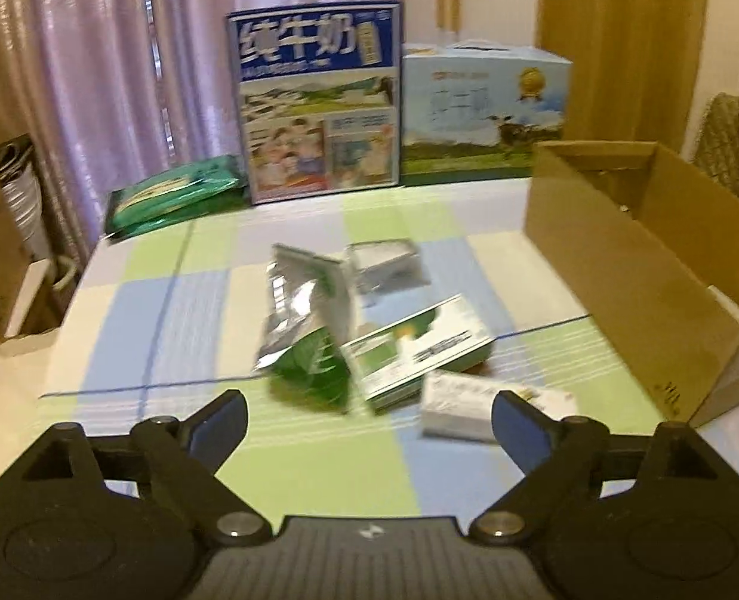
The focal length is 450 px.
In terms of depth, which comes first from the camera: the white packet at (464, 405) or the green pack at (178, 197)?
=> The white packet.
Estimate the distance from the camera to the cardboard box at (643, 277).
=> 33.2 centimeters.
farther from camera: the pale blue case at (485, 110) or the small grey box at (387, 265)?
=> The pale blue case.
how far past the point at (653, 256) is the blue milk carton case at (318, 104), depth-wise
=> 22.6 centimeters.
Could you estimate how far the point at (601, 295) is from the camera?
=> 40.4 centimeters.
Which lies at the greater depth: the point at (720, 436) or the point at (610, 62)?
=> The point at (610, 62).
